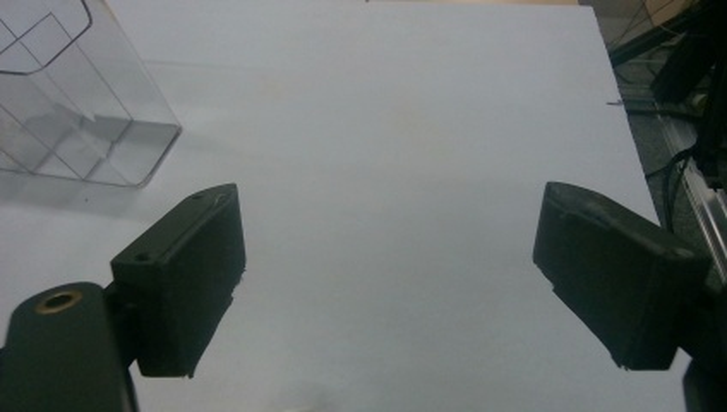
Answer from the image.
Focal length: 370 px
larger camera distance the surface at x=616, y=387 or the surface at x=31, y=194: the surface at x=31, y=194
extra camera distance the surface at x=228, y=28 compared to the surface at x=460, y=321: 165 mm
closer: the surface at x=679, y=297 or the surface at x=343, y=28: the surface at x=679, y=297
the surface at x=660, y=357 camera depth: 69 mm
